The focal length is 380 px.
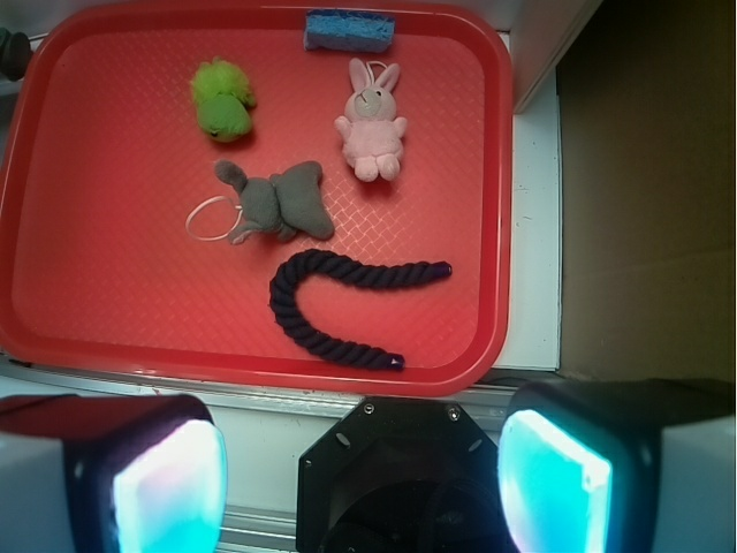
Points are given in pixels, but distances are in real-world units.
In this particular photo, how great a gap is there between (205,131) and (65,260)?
14.7 centimetres

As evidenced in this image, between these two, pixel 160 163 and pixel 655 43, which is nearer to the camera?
pixel 655 43

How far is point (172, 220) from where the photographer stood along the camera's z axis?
10.88 inches

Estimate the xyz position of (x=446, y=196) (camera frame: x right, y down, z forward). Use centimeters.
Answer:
(7.0, -6.3, 27.7)

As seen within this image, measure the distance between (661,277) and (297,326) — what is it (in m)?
0.22

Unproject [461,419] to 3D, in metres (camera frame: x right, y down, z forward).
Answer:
(0.076, 0.094, 0.258)

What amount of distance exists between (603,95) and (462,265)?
14.4 cm

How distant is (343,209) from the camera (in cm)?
27.5

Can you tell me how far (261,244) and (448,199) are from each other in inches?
5.49

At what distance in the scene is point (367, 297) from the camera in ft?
0.89

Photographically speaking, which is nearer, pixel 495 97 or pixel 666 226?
pixel 666 226

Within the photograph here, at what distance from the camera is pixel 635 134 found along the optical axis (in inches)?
8.13

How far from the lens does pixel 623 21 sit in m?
0.20

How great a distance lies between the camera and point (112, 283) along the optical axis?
27.5 cm

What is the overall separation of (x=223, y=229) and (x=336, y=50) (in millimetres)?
160

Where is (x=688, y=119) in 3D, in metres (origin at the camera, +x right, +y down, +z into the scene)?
(0.164, -0.079, 0.166)

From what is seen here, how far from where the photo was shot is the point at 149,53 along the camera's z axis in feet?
0.94

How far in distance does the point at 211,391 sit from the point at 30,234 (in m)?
0.19

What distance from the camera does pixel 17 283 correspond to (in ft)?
0.91

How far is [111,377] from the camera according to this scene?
27.4 centimetres
